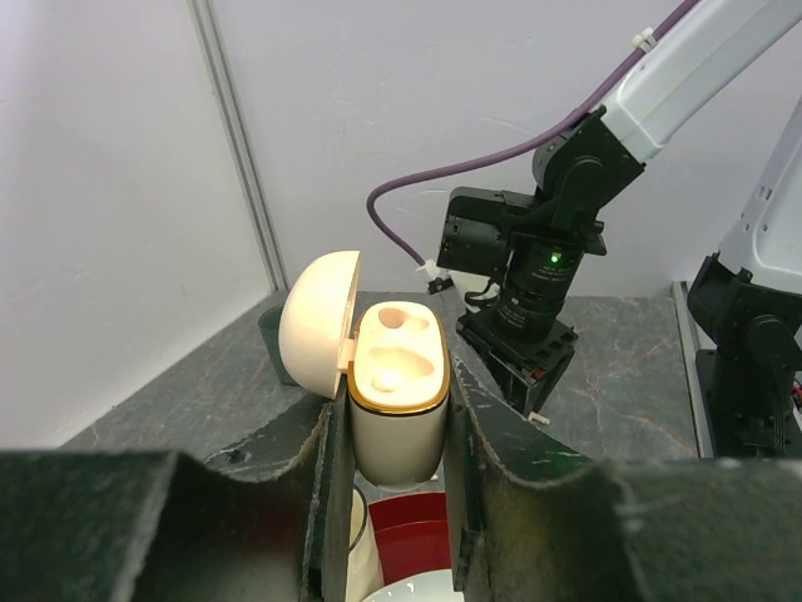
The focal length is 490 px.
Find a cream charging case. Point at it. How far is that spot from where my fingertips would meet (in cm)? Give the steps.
Where the fingertips would meet: at (402, 364), depth ≈ 14.9 cm
Cream charging case: at (394, 360), depth ≈ 11.3 cm
Ahead = object depth - fingertip depth = 11.3 - 14.9 = -3.6 cm
Right of the fingertips ≈ -0.2 cm
Down from the fingertips ≈ -0.5 cm
Straight-line distance = √(ahead² + right² + down²) = √((-3.6)² + (-0.2)² + (-0.5)²) = 3.6 cm
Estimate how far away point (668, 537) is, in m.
0.031
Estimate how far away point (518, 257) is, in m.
0.414
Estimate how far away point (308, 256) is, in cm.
97.1
